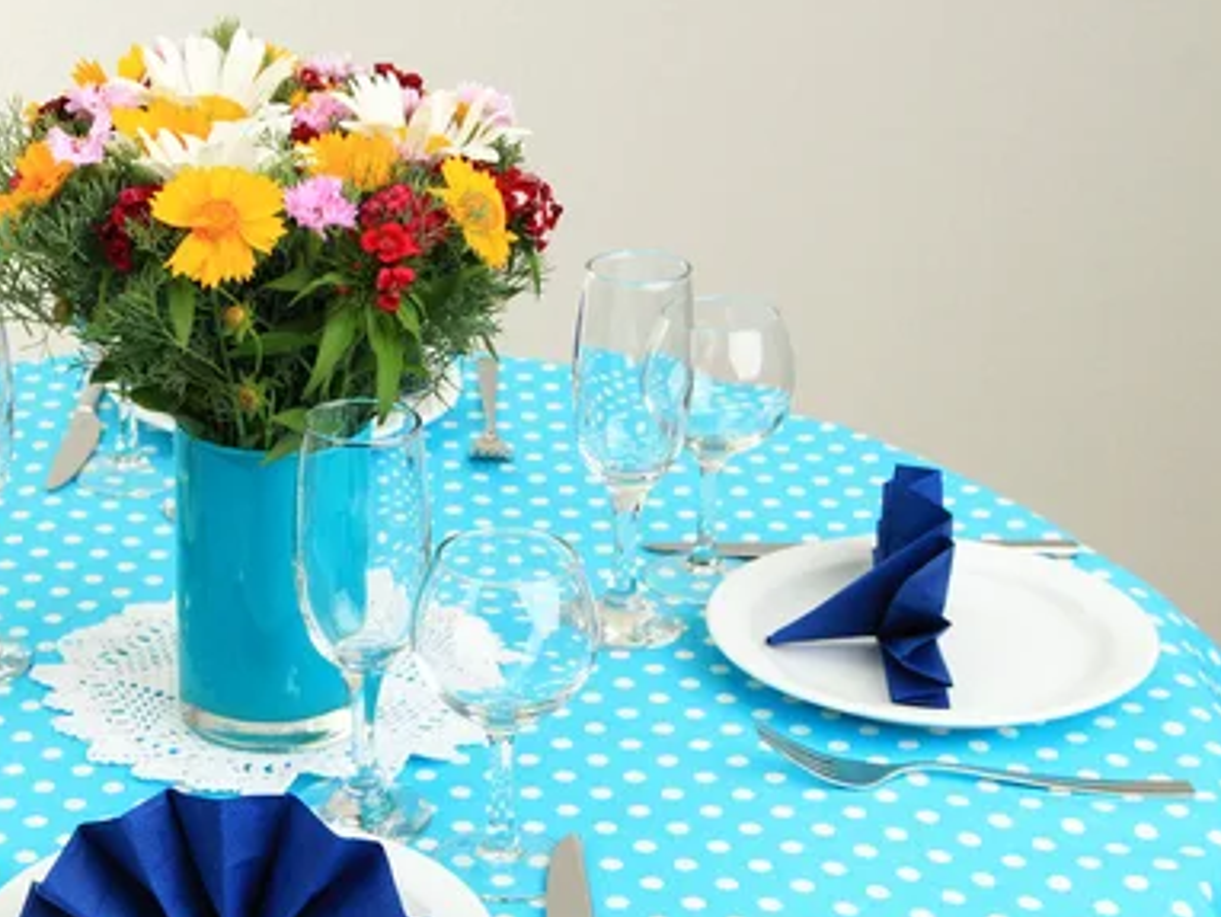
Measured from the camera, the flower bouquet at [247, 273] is 166 cm away.
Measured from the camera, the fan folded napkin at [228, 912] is 156 cm away.
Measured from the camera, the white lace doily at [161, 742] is 179 cm away.
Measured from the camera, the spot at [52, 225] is 172 cm away.
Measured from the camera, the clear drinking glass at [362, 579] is 165 cm away.
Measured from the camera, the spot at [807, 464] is 212 cm away.
